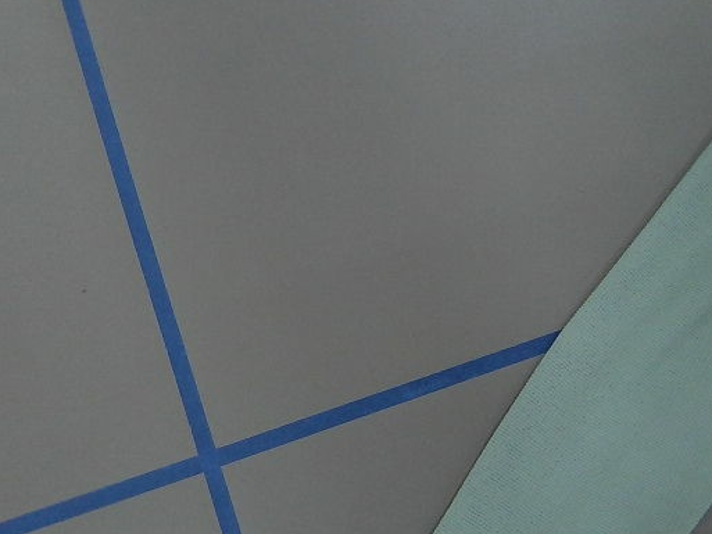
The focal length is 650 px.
true distance the spot at (297, 169) to the spot at (308, 437) (centimetres):
16
the spot at (516, 271) range from camera (centimetres):
39
estimated depth of the spot at (669, 273) (centimetres):
39
estimated depth of the spot at (297, 169) (centimetres):
38
range the spot at (336, 515) to the spot at (516, 271) (centimetres):
18
range the spot at (560, 432) to the spot at (390, 133) (centimetres):
20
